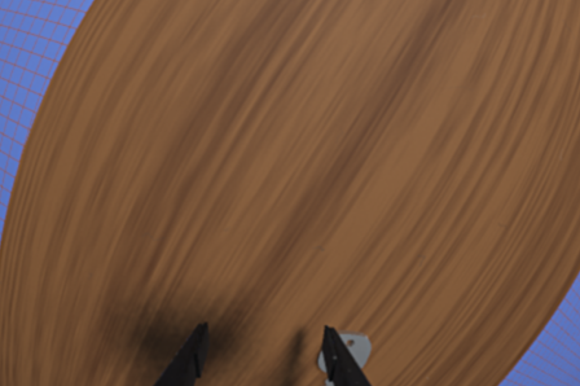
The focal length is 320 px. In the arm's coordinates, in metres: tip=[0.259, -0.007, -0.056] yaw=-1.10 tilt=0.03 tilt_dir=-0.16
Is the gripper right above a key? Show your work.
Key: at (359, 351)
Where the gripper would land: (265, 303)
Gap right in the image ~ 0.043 m
Gap up in the image ~ -0.024 m
Image right, in the arm's axes = (cos(yaw), sin(yaw)) = (cos(-1.10), sin(-1.10)) = (0.454, -0.891)
Image up, in the arm's axes = (-sin(yaw), cos(yaw)) = (0.891, 0.454)
Move = gap right * image right + gap up * image up = 0.043 * (0.454, -0.891) + (-0.024) * (0.891, 0.454) = (-0.002, -0.049) m
New position = tip + move = (0.259, -0.007) + (-0.002, -0.049) = (0.257, -0.056) m
Length of the move = sqrt((-0.002)**2 + (-0.049)**2) = 0.049 m
Lined up (within 0.02 m)? 0.049 >= 0.02, so no
